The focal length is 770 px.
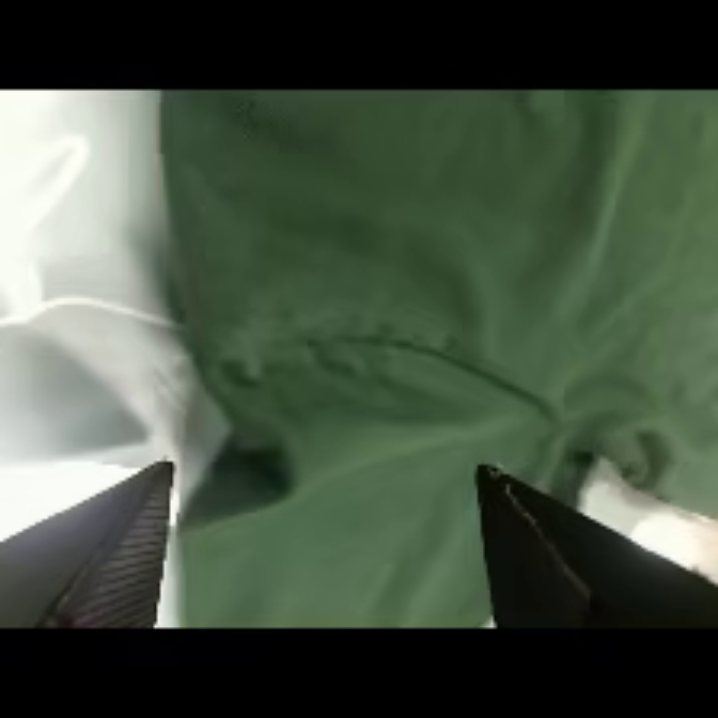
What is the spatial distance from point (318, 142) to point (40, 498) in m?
0.10

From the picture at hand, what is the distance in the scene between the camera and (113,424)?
17.0 centimetres

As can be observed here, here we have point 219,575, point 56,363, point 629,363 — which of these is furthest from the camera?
point 629,363

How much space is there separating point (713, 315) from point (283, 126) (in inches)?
9.74

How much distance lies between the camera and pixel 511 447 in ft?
0.92

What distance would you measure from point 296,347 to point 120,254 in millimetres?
56

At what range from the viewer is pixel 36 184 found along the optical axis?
0.13m

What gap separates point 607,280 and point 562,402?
5.0 cm

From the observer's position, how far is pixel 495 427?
26.6cm

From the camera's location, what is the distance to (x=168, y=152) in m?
0.14

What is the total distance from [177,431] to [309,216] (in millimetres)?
59

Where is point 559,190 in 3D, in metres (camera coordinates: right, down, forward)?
(0.065, -0.052, 0.223)

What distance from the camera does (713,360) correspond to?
1.166 feet

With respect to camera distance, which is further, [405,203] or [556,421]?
[556,421]

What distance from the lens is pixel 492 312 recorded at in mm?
234

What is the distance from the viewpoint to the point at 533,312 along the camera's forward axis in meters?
0.25

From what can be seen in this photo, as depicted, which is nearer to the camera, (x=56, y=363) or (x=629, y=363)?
(x=56, y=363)

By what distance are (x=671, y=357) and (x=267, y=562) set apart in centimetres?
20.0

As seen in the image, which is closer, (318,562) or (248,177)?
(248,177)

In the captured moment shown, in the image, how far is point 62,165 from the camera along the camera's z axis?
13.5 centimetres

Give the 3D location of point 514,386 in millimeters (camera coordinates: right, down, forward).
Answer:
(61, 5, 262)

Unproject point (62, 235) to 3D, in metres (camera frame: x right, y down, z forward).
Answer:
(-0.050, -0.025, 0.141)

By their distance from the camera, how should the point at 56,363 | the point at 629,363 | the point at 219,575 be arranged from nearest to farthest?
the point at 56,363, the point at 219,575, the point at 629,363
